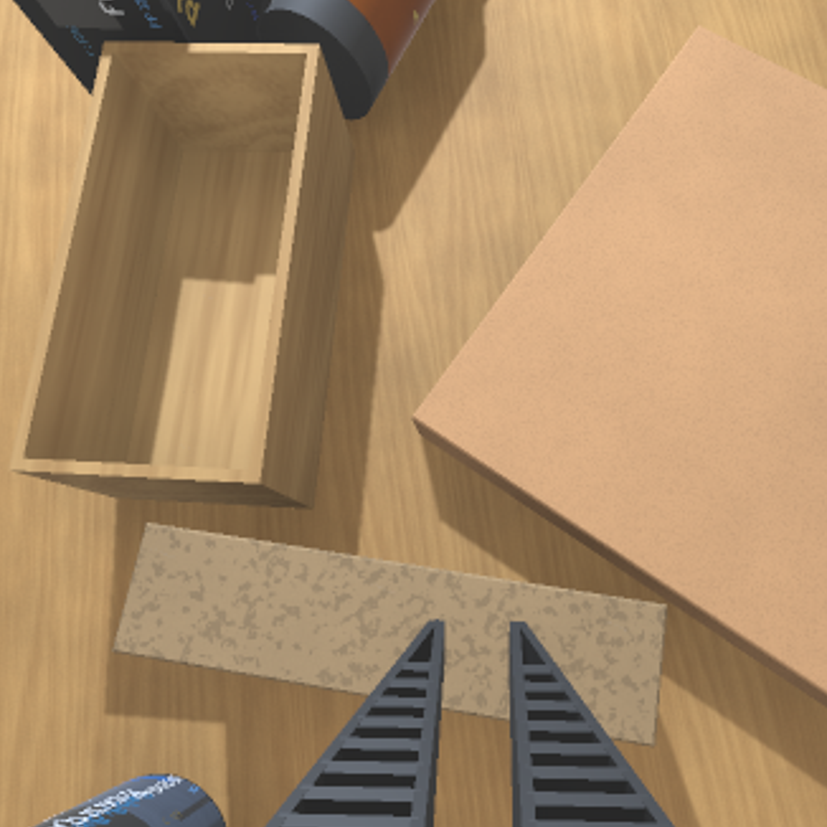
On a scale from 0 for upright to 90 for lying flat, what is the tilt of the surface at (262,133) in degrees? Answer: 0
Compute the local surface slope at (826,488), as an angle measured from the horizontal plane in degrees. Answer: 0
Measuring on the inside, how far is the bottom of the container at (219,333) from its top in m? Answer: 0.05
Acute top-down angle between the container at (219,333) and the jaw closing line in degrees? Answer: 88
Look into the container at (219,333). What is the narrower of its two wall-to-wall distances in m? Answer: 0.07
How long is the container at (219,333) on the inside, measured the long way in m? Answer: 0.15
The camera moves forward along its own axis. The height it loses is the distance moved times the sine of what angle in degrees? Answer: 71
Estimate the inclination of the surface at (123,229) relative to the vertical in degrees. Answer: 0
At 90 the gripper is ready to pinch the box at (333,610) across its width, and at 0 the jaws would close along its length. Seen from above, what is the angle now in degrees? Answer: 8
